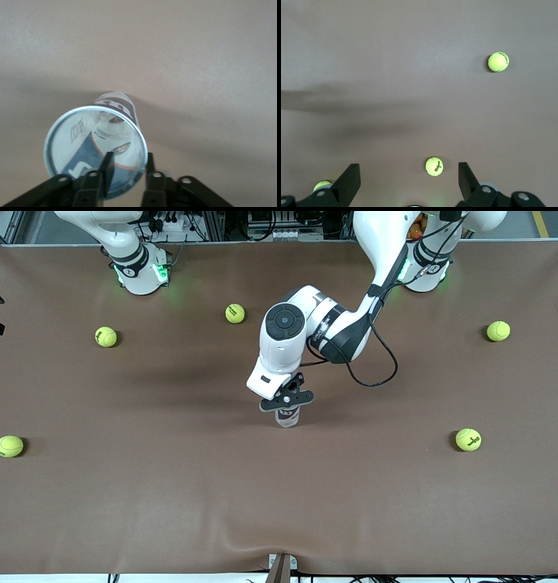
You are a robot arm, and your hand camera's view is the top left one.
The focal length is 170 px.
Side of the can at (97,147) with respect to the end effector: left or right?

Left.

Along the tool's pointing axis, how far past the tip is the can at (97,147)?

Approx. 1.8 inches.

